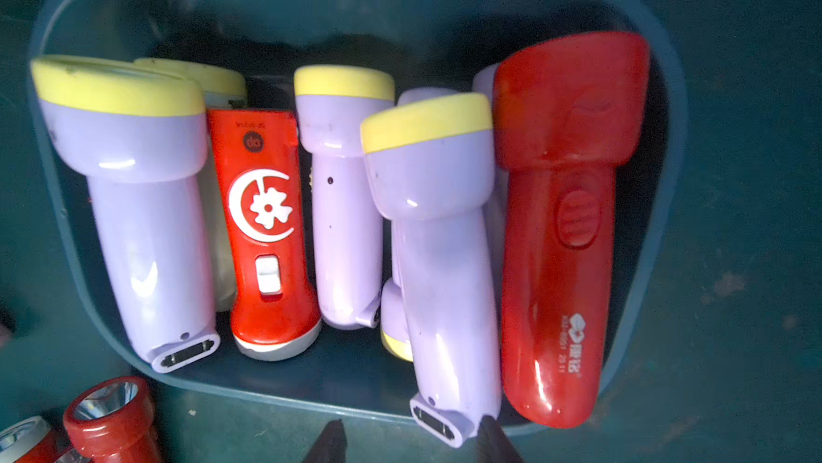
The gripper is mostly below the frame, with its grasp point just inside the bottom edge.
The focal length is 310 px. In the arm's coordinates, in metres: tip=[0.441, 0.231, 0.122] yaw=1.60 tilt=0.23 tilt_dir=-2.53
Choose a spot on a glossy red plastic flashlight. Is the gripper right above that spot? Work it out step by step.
Glossy red plastic flashlight: pixel (570, 86)
Going straight down, the gripper lands at: (423, 383)
Offset right in the image ≈ 0.040 m
Offset up in the image ≈ 0.098 m
Image right, in the arm's axes = (cos(yaw), sin(yaw)) = (cos(1.60), sin(1.60)) = (-0.029, 1.000)
Image up, in the arm's axes = (-sin(yaw), cos(yaw)) = (-1.000, -0.029)
Move = offset right × image right + offset up × image up = 0.040 × (-0.029, 1.000) + 0.098 × (-1.000, -0.029) = (-0.099, 0.037) m
Goal = tip + move = (0.441, 0.231) + (-0.099, 0.037) = (0.342, 0.268) m
Length of the move = √((-0.099)² + 0.037²) = 0.106 m
Lined up (within 0.02 m)? 0.106 ≥ 0.02, so no
